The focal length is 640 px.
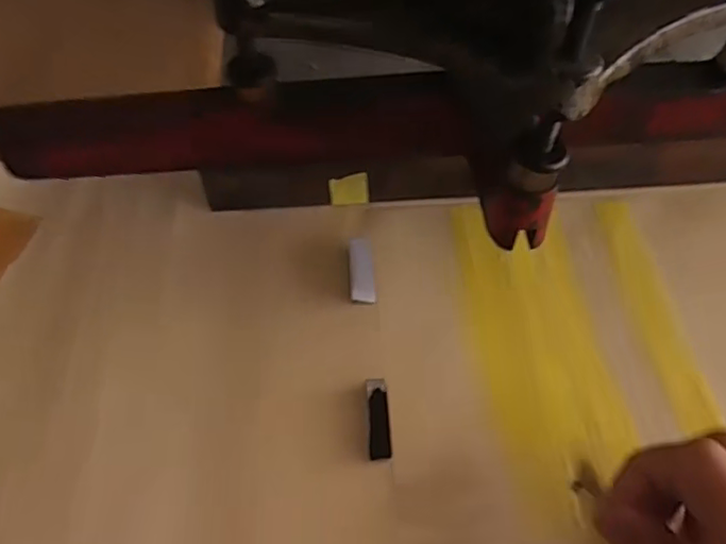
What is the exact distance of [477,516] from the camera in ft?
0.869

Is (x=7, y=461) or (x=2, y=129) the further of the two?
(x=2, y=129)

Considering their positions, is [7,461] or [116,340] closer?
[7,461]

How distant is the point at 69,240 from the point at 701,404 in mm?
337

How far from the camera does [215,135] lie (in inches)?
13.25

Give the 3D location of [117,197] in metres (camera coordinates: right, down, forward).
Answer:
(-0.147, -0.045, 0.383)

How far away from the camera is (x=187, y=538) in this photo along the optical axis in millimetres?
253

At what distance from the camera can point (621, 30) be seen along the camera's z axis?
0.244 meters

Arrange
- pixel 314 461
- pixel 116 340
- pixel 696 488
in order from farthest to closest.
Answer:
pixel 116 340 > pixel 314 461 > pixel 696 488

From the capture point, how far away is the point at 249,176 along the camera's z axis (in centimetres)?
35.1

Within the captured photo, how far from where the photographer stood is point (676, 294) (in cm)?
33.2

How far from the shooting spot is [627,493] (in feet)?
0.747

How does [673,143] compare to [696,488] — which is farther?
[673,143]

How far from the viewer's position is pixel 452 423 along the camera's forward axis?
0.943 feet

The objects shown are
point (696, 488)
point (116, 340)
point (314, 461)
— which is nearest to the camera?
point (696, 488)

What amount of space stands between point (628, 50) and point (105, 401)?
0.263 m

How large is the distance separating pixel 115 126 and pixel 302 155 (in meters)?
0.096

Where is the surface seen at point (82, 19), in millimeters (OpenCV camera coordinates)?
(-217, -195, 495)

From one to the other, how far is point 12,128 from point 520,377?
0.903 feet

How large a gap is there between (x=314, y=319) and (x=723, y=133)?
0.238 m

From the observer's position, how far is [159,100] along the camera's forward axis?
330 millimetres

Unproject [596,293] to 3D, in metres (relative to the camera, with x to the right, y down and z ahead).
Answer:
(0.122, 0.011, 0.334)

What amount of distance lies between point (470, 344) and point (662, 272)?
0.117m
